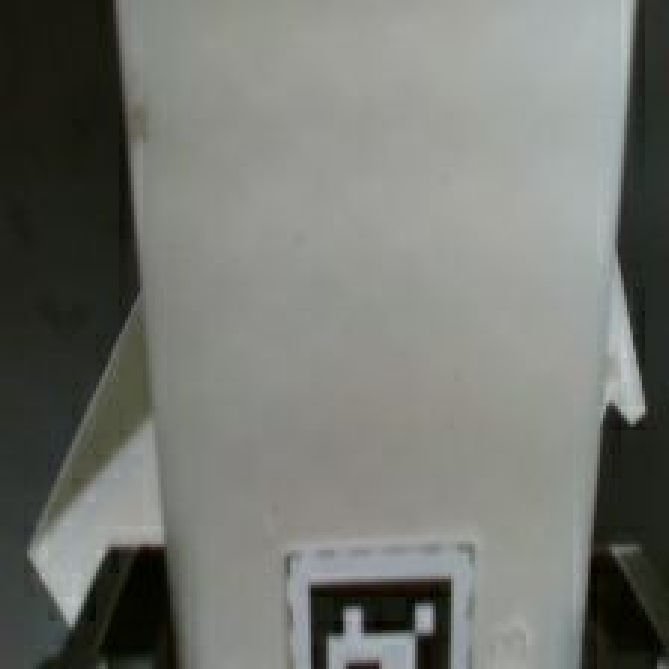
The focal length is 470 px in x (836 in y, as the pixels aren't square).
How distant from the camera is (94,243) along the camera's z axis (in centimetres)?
21.9

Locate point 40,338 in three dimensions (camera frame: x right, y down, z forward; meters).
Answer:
(-0.143, 0.003, 0.226)

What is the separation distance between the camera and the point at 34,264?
0.219 m

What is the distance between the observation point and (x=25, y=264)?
0.218 m

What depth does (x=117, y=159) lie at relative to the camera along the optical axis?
0.697 feet

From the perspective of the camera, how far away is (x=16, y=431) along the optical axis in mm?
235

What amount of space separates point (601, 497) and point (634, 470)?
0.021 meters

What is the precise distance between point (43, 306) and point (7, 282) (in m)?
0.016

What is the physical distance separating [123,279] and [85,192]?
2.7cm

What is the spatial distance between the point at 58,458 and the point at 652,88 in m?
0.314

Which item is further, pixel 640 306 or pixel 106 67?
pixel 640 306

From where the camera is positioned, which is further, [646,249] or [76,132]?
[646,249]

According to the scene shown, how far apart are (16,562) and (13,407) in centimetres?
5.3

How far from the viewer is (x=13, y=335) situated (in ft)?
0.738

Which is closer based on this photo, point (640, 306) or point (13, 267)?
point (13, 267)

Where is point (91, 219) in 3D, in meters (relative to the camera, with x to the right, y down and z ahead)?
(-0.114, -0.028, 0.217)

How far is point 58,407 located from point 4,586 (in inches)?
2.84

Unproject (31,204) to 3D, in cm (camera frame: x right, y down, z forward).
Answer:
(-13.9, -3.2, 21.3)

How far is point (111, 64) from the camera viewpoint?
204mm

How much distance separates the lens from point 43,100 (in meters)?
0.204

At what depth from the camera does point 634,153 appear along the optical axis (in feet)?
0.782
